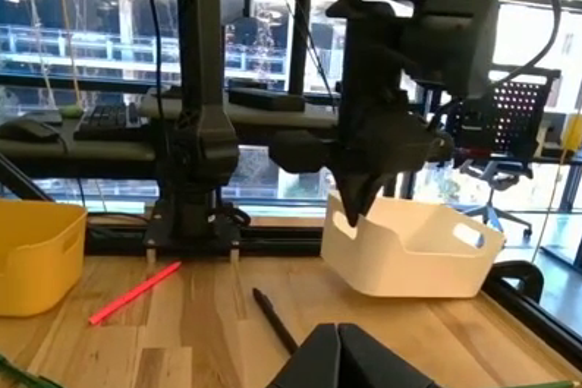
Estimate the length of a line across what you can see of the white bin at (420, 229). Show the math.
Real size ≈ 20.5 cm
Opposite edges: (322, 239), (492, 260)
Size in the image = sqrt((492 - 322)^2 + (260 - 239)^2) = 171 px
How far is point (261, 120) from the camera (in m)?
1.010
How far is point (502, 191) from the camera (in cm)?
349.1
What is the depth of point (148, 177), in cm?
96.9
